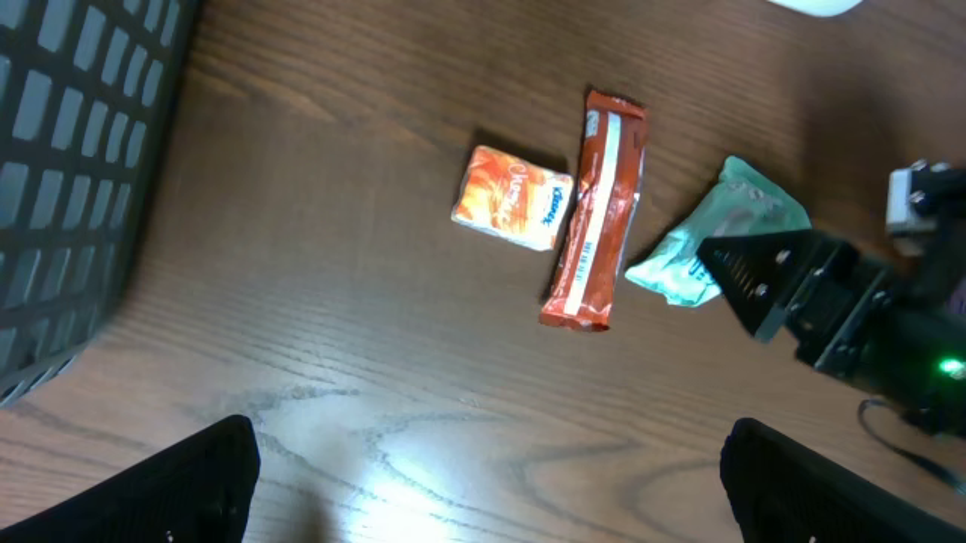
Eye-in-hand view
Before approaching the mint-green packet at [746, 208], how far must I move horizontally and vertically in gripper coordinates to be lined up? In gripper coordinates, pointing the fingers straight at the mint-green packet at [746, 208] calls for a shift of 19.2 centimetres to the right and 4.5 centimetres down.
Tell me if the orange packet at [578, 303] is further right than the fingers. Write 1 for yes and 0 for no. 1
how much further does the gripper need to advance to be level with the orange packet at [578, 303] 23.3 centimetres or so.
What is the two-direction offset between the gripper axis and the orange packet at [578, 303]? To center the orange packet at [578, 303] on the tool axis, the gripper moves 6.5 centimetres to the right and 10.1 centimetres down.
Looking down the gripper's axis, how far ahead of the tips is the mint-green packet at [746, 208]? 27.6 centimetres from the fingertips.
